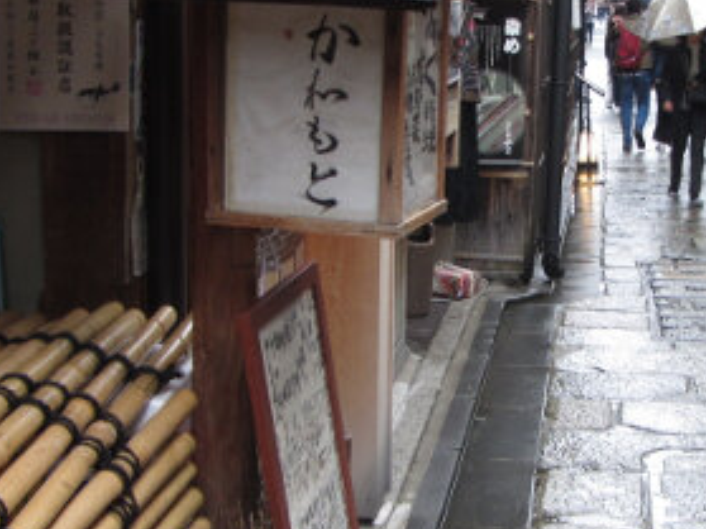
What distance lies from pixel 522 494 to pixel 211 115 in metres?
4.50

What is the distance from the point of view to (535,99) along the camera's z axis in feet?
39.7

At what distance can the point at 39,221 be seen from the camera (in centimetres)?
473

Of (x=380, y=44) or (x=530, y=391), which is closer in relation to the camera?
(x=380, y=44)

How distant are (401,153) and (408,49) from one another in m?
0.29

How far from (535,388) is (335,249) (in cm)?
325

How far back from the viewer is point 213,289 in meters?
3.75

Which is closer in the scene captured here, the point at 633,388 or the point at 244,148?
the point at 244,148

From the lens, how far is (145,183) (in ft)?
15.4

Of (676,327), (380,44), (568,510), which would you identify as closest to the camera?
(380,44)

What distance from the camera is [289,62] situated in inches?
136

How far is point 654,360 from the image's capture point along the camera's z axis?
1013 centimetres

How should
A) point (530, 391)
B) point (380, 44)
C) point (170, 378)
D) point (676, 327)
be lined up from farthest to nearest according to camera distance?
point (676, 327)
point (530, 391)
point (170, 378)
point (380, 44)

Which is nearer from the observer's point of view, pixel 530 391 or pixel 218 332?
pixel 218 332

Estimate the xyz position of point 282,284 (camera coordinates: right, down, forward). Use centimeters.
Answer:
(-23, 7, 420)

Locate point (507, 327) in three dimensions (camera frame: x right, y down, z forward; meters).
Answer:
(1.37, 0.56, 11.14)

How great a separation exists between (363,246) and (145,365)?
2839 mm

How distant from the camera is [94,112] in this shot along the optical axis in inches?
181

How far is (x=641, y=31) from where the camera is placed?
18.2 metres

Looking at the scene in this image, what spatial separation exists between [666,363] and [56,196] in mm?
6547

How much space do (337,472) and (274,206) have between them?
1451mm

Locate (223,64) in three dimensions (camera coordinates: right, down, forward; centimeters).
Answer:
(-35, -54, 349)

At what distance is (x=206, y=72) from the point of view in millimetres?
3483
